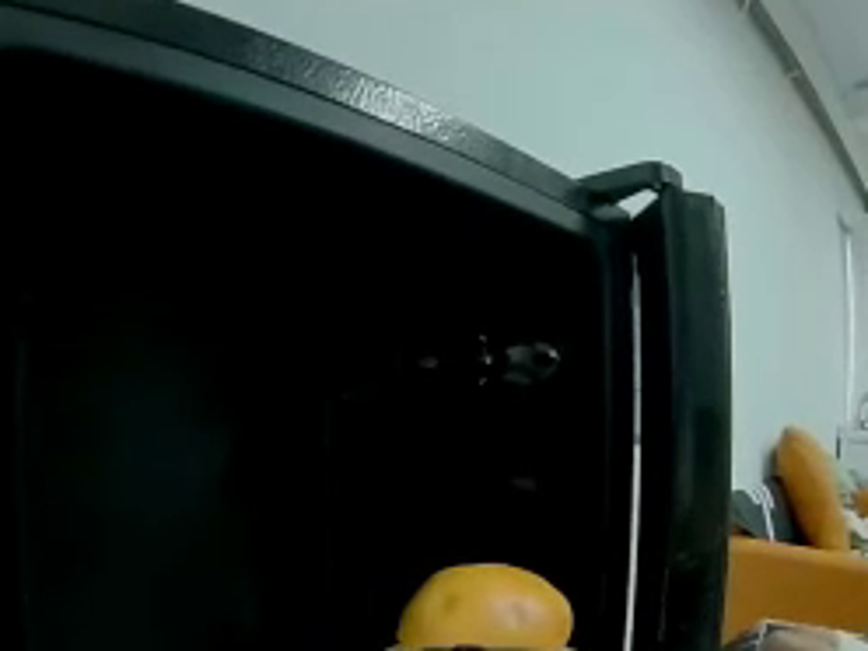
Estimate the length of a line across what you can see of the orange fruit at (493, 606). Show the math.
Physical size ≈ 8.4 cm
Edge pixels: (403, 609), (567, 605)
Size in pixels = √((567 − 403)² + (609 − 605)²) = 164 px
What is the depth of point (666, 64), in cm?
130.4
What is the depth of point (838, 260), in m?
2.63
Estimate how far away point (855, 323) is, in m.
2.81
